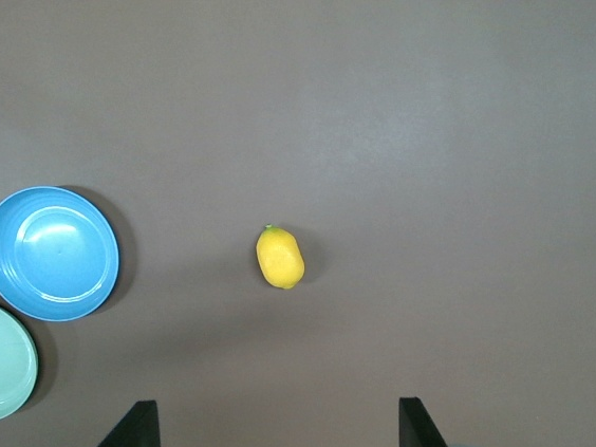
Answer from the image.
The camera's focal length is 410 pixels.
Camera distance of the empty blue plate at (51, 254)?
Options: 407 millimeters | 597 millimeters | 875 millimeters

597 millimeters

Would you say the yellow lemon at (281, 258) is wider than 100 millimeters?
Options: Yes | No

No

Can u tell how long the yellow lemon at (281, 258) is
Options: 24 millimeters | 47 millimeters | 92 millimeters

92 millimeters

